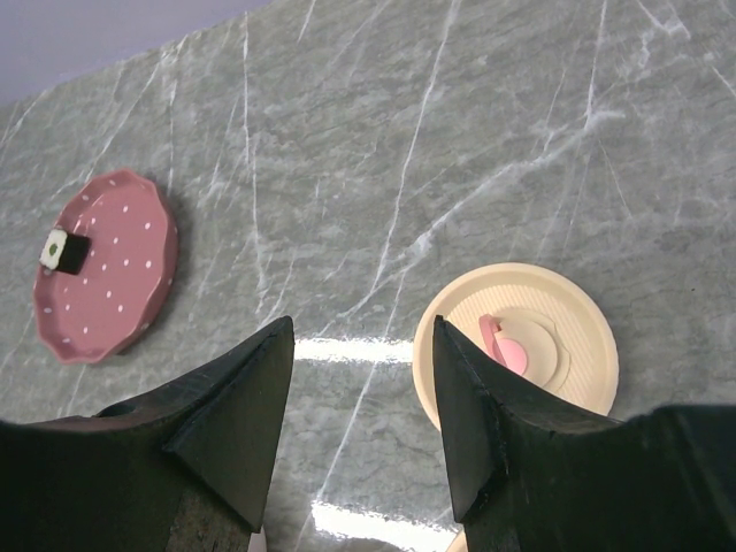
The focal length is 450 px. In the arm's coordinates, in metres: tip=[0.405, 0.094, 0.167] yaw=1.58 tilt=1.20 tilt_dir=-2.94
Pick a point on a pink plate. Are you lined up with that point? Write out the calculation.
Pink plate: pixel (109, 271)
Going straight down, the gripper lands at: (480, 366)
Error right in the picture ≈ -0.359 m
Error up in the picture ≈ 0.101 m
Picture right, in the arm's axes = (cos(yaw), sin(yaw)) = (cos(1.58), sin(1.58)) = (-0.009, 1.000)
Picture up, in the arm's axes = (-sin(yaw), cos(yaw)) = (-1.000, -0.009)
Move = error right · picture right + error up · picture up = -0.359 · (-0.009, 1.000) + 0.101 · (-1.000, -0.009) = (-0.098, -0.360) m
New position = tip + move = (0.405, 0.094) + (-0.098, -0.360) = (0.307, -0.266) m
Distance to move = √((-0.098)² + (-0.360)²) = 0.373 m
Lined up (within 0.02 m)? 0.373 ≥ 0.02, so no
